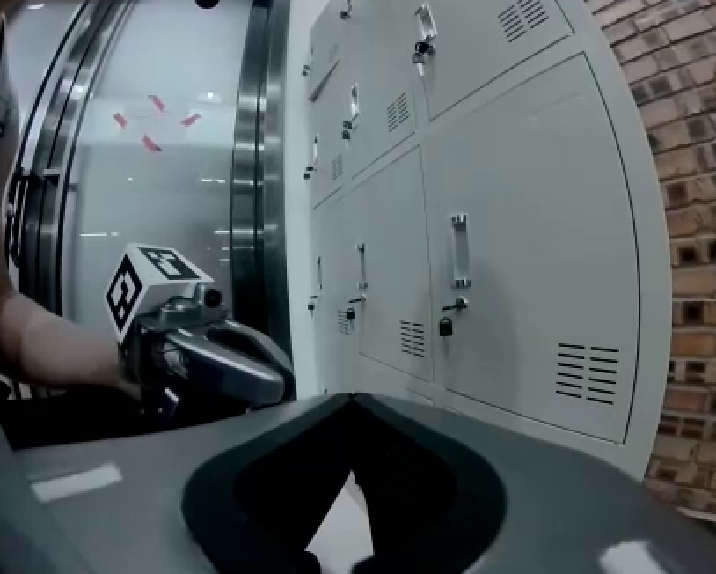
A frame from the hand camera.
How distant is the surface at 146,254 from the surface at 273,120?
0.903 m
Give me the depth of the surface at 204,252.
0.946 m
i need the depth for the surface at 241,71
0.999 m
